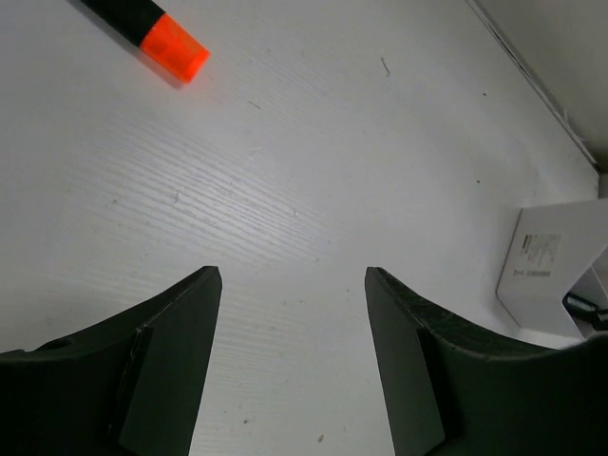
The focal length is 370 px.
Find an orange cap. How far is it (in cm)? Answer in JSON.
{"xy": [167, 43], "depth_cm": 21.0}
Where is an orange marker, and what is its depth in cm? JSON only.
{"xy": [138, 19], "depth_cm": 20.1}
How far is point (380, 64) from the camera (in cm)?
34.2
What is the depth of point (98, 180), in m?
0.200
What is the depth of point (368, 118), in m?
0.328
